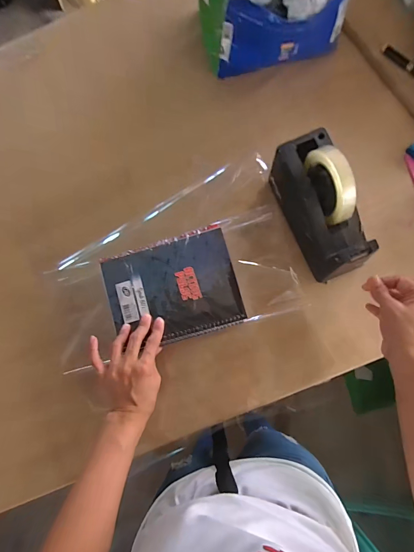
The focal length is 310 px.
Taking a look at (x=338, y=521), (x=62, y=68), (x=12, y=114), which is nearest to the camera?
(x=338, y=521)

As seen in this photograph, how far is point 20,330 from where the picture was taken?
583mm

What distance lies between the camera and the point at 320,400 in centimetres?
131.2

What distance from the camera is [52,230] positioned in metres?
0.611

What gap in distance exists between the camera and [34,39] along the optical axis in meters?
0.634

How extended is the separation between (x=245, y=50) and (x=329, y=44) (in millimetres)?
152

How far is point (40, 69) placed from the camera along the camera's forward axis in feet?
2.075

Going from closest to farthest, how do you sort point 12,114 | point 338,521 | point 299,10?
point 338,521
point 299,10
point 12,114

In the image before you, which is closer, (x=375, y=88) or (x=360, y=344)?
(x=360, y=344)

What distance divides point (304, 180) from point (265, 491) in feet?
1.353

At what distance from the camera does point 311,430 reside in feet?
4.250

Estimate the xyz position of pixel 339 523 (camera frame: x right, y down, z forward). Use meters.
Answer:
(0.158, 0.297, 0.353)

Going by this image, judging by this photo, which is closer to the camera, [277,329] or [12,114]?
[277,329]

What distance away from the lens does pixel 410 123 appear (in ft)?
1.918

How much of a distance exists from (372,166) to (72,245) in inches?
22.34

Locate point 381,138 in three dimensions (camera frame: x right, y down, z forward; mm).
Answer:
(293, -227, 581)

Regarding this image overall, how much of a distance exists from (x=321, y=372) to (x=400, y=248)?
0.775 feet

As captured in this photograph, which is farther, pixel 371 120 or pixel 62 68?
pixel 62 68

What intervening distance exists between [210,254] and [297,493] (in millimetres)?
337

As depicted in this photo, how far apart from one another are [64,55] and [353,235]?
0.644 m

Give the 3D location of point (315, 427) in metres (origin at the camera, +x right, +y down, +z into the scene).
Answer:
(0.456, 0.651, 1.294)

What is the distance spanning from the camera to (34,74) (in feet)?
2.052

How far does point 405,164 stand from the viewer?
1.861 ft
